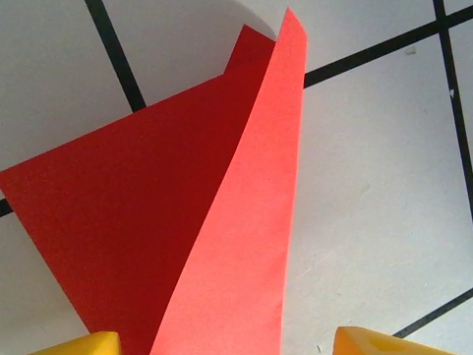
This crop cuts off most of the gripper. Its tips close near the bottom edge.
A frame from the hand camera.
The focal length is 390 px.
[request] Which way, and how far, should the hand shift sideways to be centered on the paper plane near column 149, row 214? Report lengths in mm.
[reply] The left-right offset of the paper plane near column 149, row 214 with respect to the end effector is 20 mm to the left.
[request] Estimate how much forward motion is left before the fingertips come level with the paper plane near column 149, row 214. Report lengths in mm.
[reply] Looking down the gripper's axis, the fingertips are behind the paper plane near column 149, row 214 by 24 mm.
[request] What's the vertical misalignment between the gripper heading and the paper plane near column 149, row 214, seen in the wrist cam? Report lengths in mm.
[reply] In the gripper's frame, the paper plane near column 149, row 214 sits relative to its pointing line, up or down, at 24 mm up.
